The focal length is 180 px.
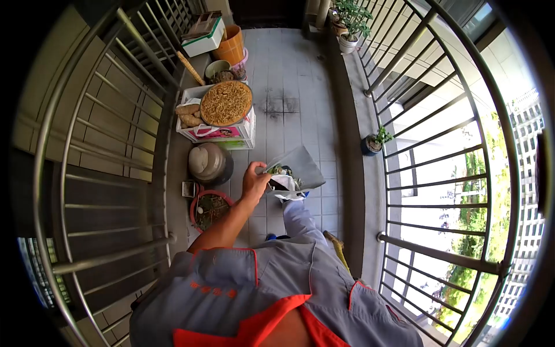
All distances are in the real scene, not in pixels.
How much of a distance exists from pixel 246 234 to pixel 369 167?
1.104 meters

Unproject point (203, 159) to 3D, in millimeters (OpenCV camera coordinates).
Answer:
(-474, -90, 1033)

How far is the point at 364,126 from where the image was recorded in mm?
1284

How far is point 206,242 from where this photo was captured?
1.340 feet

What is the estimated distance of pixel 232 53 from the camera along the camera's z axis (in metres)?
1.296

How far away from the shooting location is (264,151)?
1.507m

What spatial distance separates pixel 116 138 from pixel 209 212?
4.656 ft

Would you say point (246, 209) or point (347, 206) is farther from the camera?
point (347, 206)

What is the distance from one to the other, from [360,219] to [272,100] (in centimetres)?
130.6

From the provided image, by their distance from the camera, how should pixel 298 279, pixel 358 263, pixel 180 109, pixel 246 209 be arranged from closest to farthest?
pixel 298 279 < pixel 246 209 < pixel 180 109 < pixel 358 263

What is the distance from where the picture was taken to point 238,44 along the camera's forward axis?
1.305 meters

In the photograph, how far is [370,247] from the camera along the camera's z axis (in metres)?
1.146

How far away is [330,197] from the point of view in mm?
1500

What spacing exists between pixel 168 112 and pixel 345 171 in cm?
153.8

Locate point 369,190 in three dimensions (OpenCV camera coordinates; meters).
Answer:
(0.675, 0.124, 1.219)

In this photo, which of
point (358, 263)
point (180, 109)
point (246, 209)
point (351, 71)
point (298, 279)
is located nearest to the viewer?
point (298, 279)

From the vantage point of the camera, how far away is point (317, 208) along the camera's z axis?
1472 mm

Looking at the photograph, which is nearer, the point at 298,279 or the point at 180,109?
the point at 298,279

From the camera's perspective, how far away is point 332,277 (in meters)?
0.270

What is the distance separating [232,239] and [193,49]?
1843 mm

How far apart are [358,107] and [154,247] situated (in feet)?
6.402

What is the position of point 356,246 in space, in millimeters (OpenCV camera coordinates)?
(638, 607, 1301)

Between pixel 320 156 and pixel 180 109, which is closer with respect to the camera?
pixel 180 109
